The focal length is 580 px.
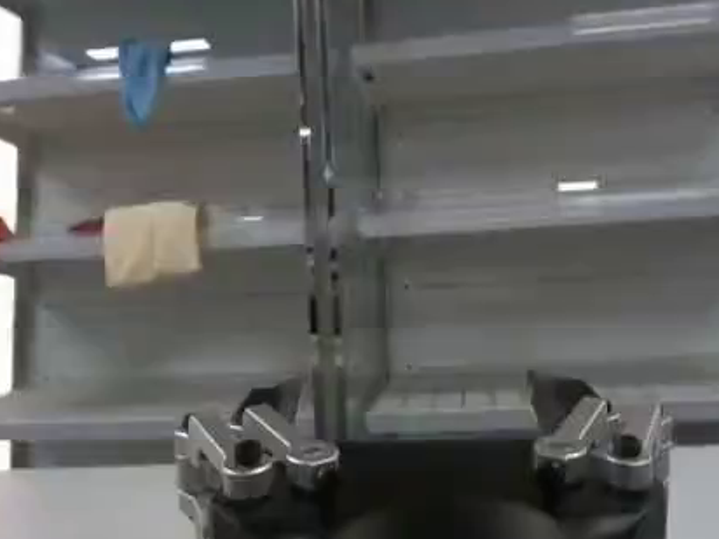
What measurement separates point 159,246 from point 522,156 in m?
0.875

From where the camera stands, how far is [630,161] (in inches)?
54.26

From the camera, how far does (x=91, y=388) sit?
1.474 m

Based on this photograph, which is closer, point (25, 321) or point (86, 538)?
point (86, 538)

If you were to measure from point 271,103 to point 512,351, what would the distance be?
822mm

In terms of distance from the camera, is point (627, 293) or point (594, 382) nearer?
point (594, 382)

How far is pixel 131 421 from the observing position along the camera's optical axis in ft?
3.839

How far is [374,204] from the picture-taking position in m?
1.377

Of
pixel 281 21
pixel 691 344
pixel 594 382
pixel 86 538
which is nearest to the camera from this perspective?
pixel 86 538

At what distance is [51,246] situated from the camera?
4.004ft

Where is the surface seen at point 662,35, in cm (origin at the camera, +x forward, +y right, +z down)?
(102.0, 55.9, -43.1)

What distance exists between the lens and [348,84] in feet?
3.796

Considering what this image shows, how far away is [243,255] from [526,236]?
719 mm

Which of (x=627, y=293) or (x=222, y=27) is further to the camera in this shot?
(x=222, y=27)

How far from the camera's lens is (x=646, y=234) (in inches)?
52.81

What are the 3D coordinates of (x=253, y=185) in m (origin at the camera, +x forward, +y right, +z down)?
(1.555, -0.275, -0.221)

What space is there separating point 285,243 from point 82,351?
2.644 feet

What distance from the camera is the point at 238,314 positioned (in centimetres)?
152.3

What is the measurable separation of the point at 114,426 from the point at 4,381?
872mm

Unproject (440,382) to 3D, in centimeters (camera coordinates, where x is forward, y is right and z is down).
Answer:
(129.5, 18.5, 25.5)

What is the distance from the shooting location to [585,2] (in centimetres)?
141.5

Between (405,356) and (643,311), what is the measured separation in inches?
23.16

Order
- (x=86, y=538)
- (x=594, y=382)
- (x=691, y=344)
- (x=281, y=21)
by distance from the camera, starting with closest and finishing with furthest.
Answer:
(x=86, y=538) < (x=594, y=382) < (x=691, y=344) < (x=281, y=21)
